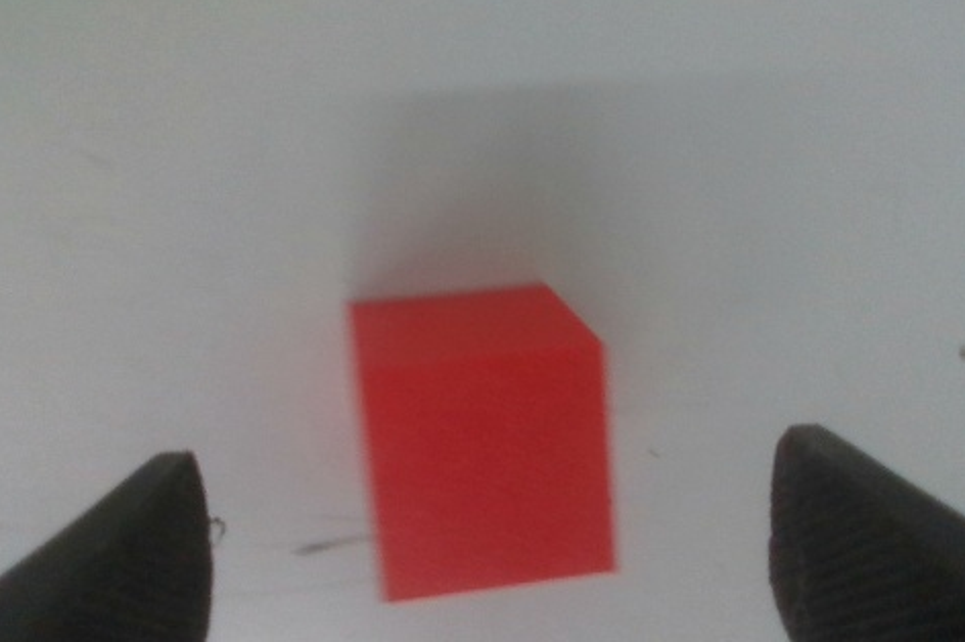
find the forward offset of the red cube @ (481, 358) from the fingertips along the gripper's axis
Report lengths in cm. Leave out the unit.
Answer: 5.0
